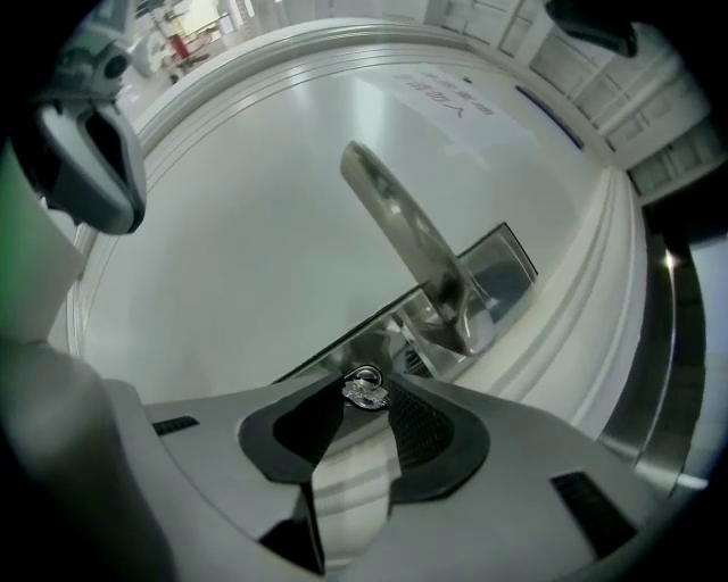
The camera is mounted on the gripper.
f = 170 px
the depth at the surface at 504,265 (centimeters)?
About 14.0 cm.

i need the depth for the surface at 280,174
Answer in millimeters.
Its depth is about 161 mm.

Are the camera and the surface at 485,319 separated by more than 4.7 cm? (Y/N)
Y

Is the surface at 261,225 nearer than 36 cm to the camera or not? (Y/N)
Y

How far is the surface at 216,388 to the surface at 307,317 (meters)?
It's about 0.132 m.

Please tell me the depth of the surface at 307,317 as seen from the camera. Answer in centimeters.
Around 14.1 cm.

